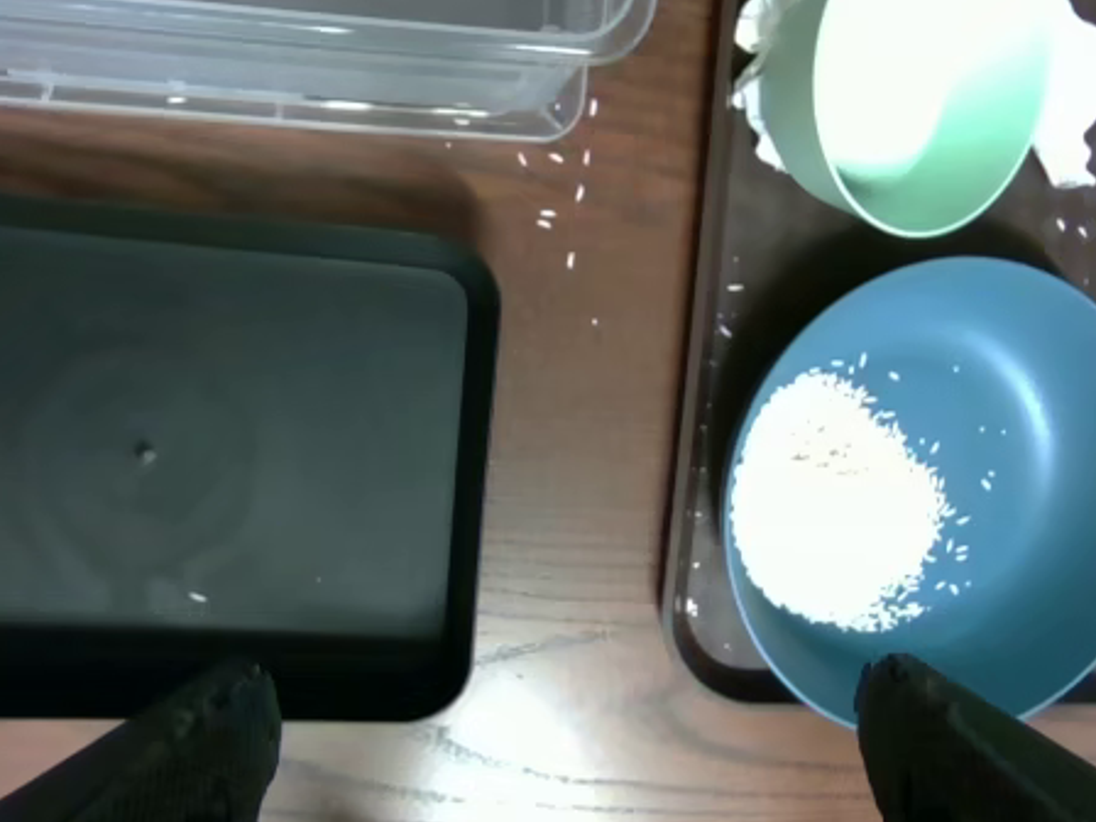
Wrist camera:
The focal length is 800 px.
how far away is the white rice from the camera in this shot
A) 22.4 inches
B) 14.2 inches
B

